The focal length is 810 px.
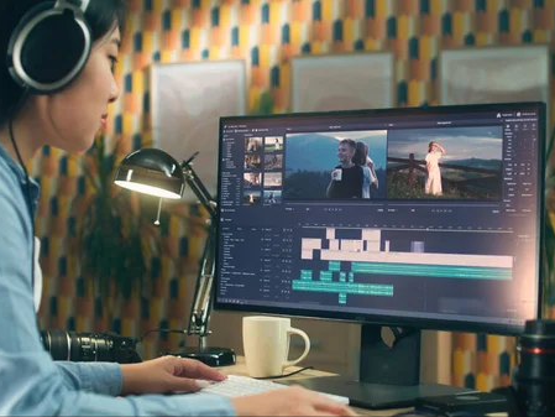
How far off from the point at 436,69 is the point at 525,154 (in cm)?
270

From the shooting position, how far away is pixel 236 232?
151 centimetres

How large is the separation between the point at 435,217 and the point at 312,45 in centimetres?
291

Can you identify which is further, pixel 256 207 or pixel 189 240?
pixel 189 240

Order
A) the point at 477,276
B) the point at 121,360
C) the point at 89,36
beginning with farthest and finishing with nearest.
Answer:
the point at 121,360, the point at 477,276, the point at 89,36

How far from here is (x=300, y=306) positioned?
143 centimetres

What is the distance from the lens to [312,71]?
4.07m

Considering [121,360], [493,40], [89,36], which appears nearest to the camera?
[89,36]

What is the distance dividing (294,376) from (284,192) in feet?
1.15

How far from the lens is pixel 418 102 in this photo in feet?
12.8

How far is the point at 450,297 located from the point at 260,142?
46 centimetres

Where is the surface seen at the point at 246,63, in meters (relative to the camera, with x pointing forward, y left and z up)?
(4.22, 0.16, 0.76)

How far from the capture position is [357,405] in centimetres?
125

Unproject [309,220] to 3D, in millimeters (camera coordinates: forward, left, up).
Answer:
(1439, -57, -22)

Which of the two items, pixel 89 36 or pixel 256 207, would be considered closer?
pixel 89 36

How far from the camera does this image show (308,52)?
13.5ft

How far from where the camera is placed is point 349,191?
140 centimetres

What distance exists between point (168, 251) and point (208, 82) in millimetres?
918

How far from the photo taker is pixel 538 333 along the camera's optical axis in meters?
1.03

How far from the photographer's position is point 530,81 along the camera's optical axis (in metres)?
3.71

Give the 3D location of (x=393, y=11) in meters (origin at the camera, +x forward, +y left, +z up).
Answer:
(3.98, -0.57, 0.97)

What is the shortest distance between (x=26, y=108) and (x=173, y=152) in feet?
10.5

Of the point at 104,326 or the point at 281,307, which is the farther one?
the point at 104,326
